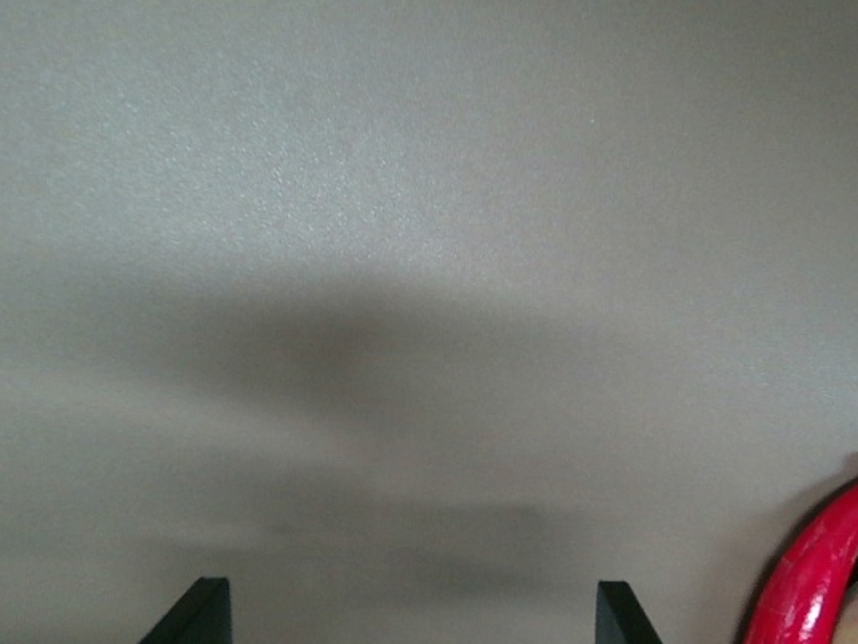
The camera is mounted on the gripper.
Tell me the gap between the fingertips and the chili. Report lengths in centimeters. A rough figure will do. 15
